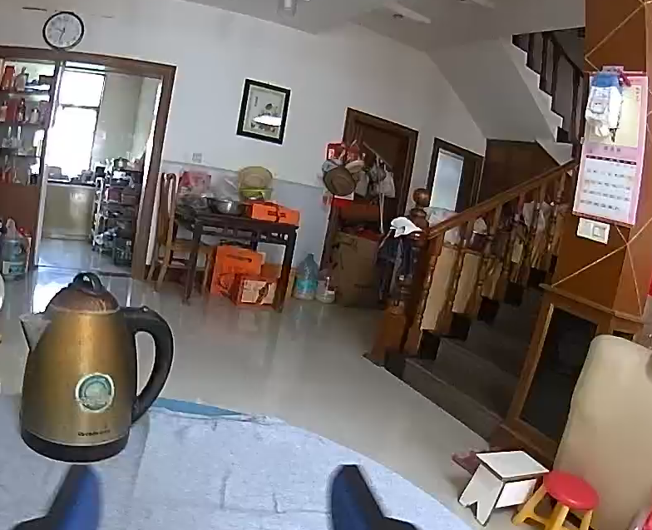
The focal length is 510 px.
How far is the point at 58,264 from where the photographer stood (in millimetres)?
3998

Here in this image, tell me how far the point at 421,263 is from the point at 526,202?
44.19 inches

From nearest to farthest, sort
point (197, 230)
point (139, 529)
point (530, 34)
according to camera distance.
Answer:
point (139, 529), point (197, 230), point (530, 34)

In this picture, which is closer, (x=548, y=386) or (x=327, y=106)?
(x=548, y=386)

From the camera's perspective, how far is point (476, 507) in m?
1.74

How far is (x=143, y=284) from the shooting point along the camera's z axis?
414.8 centimetres

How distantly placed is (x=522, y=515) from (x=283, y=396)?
4.304ft

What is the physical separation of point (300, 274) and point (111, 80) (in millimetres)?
2583

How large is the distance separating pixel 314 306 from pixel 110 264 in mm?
1942

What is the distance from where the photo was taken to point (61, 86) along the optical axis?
400.8 centimetres

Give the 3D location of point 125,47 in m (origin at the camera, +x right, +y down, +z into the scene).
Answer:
(-1.674, -2.031, 4.051)

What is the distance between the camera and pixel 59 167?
13.801ft

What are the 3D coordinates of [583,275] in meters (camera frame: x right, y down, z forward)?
(1.171, 0.005, 2.097)

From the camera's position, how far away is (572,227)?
2.17 m

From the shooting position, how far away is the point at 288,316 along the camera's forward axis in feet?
13.68

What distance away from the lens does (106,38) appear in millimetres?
3952

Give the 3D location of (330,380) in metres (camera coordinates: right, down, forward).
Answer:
(0.034, 0.657, 2.880)

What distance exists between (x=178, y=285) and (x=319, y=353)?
165.3 centimetres

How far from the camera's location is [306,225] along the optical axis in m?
5.15

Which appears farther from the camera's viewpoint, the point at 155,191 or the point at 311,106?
the point at 311,106

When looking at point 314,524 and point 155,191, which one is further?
point 155,191

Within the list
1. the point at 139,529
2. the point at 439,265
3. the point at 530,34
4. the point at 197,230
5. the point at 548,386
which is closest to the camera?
the point at 139,529

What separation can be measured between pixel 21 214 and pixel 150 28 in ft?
6.72
